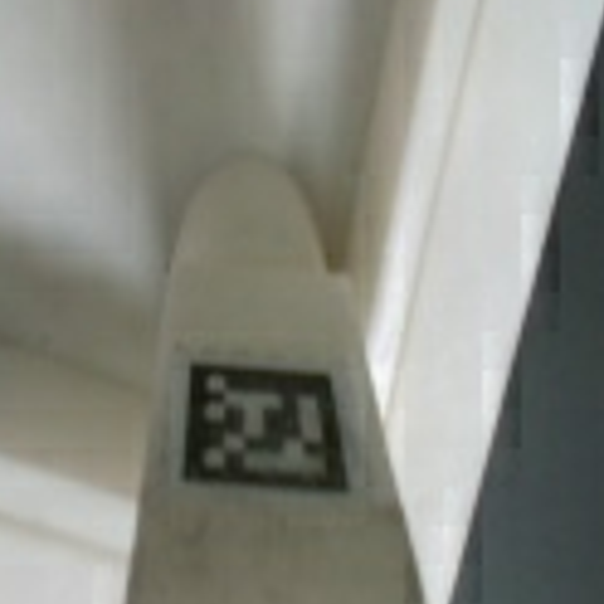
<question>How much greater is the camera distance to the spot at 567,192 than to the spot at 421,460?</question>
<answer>Approx. 0.9 in.</answer>
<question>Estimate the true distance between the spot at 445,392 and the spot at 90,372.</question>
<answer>Approx. 2.9 in.</answer>
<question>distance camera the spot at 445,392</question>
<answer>Approx. 5.7 in.</answer>
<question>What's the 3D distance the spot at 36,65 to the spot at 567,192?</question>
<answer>Approx. 4.4 in.</answer>
